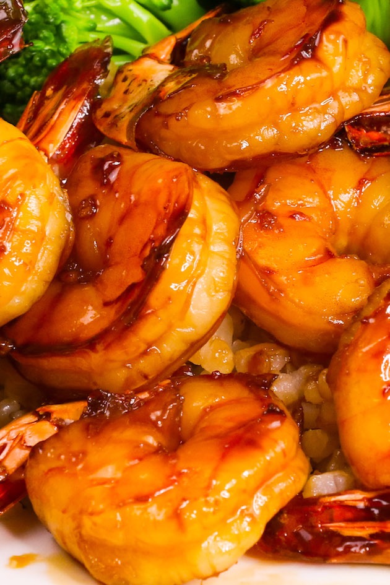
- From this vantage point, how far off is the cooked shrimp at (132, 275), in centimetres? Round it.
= 16
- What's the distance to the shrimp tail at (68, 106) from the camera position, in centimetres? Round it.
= 19
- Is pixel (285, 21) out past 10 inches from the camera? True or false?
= False.
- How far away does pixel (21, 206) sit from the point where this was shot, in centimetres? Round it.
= 16
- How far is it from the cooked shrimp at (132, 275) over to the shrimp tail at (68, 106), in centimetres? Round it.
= 5
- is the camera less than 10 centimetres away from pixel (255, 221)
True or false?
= False.
